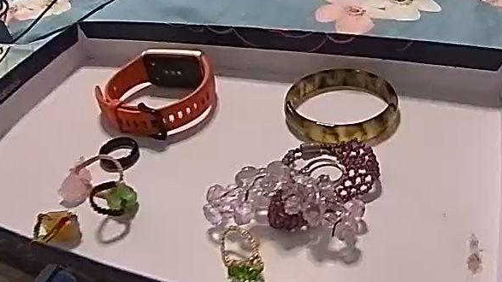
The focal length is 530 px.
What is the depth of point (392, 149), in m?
0.26
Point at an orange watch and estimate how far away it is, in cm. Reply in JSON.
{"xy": [187, 69], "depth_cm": 31.4}
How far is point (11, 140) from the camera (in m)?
0.30
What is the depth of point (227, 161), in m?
0.27
